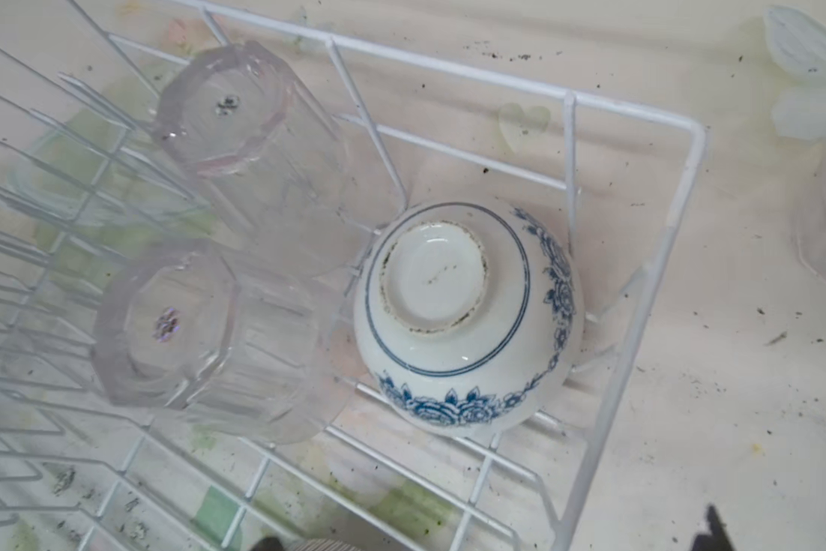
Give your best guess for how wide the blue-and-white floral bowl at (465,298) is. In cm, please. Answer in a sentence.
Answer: The width across the blue-and-white floral bowl at (465,298) works out to 10.4 centimeters.
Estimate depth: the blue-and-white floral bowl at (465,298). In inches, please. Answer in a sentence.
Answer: The estimated depth of the blue-and-white floral bowl at (465,298) from the camera is 8.1 inches.
